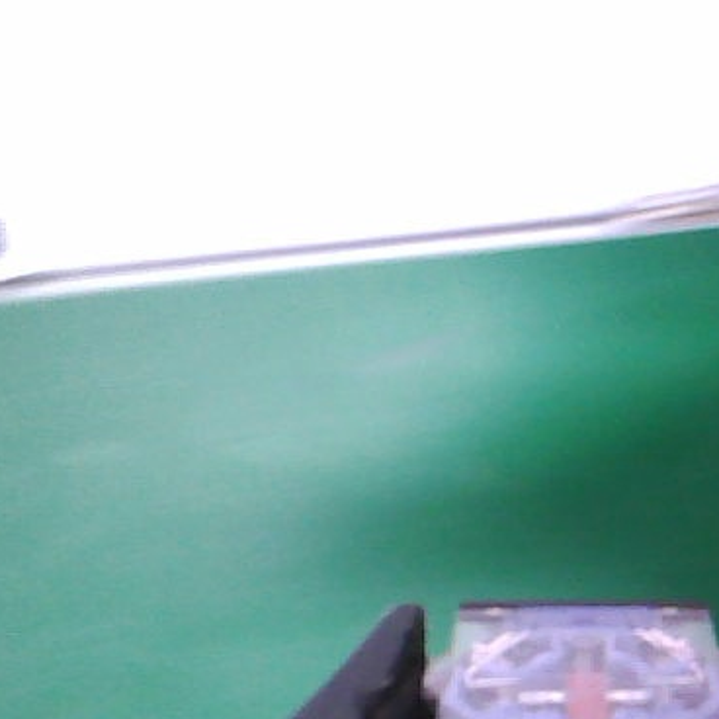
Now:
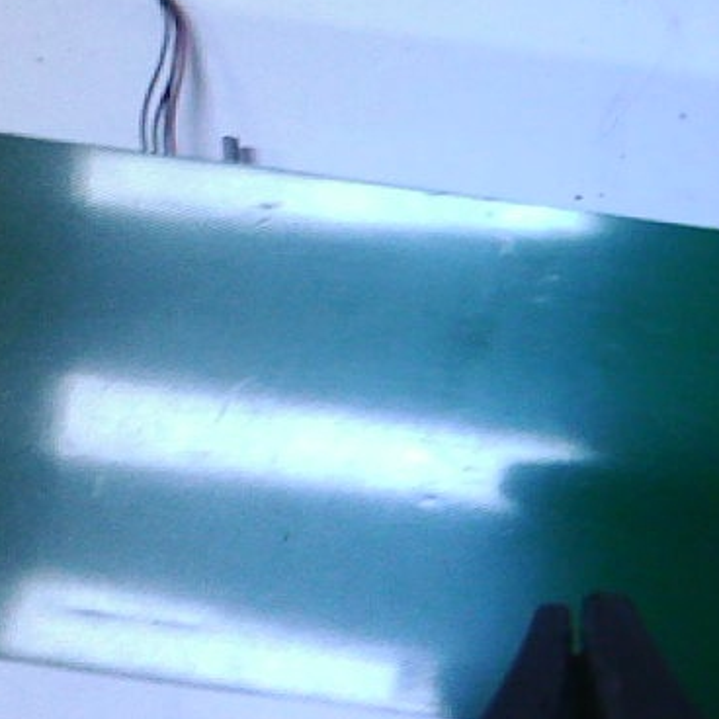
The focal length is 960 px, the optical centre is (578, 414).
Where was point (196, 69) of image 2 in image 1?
out of view
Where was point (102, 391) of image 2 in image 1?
out of view
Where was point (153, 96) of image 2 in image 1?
out of view
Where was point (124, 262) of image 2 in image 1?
out of view
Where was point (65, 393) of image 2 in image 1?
out of view
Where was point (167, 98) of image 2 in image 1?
out of view
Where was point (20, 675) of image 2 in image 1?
out of view
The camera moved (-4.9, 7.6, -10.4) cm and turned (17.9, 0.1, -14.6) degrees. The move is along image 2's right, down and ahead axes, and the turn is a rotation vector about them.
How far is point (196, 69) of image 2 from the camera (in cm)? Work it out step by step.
In image 1: out of view, so can't triangulate
Depth: about 34.8 cm
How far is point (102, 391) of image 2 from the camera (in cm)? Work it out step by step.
In image 1: out of view, so can't triangulate
Depth: about 26.9 cm
